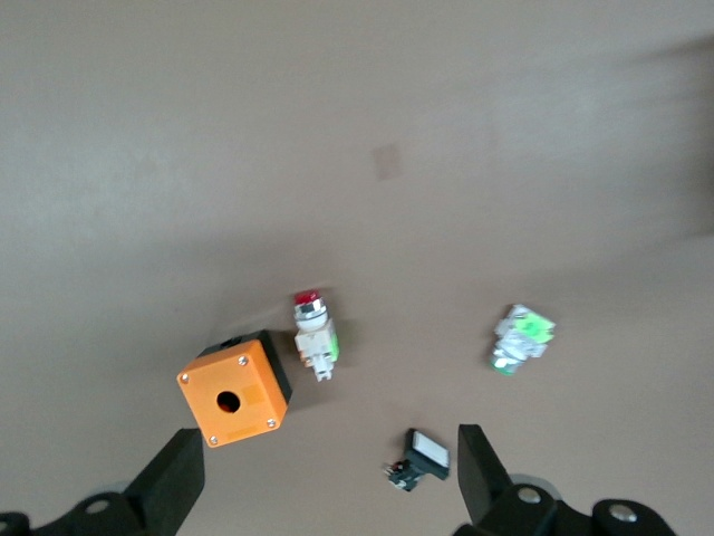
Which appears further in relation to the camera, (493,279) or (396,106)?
(493,279)

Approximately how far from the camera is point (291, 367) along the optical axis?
0.444 meters

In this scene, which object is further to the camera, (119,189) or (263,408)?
(119,189)

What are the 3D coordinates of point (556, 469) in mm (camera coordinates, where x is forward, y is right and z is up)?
(458, 209, -210)

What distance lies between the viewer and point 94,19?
0.378 metres

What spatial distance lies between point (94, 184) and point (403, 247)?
0.989 feet

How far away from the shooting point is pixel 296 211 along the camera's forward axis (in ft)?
1.341

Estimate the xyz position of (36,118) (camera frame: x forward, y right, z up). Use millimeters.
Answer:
(399, -302, 143)

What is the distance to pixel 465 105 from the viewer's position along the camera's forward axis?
1.254ft

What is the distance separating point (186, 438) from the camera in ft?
0.460

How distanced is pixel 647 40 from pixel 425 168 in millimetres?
213

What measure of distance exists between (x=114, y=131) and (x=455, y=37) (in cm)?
32.0

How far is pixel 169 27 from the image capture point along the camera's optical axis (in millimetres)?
377

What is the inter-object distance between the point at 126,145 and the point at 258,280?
0.175 metres

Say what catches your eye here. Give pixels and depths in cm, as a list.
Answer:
- red button (314,334): 40.0 cm

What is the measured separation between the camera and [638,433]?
445 mm

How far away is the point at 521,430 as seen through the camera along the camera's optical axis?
44.9 centimetres
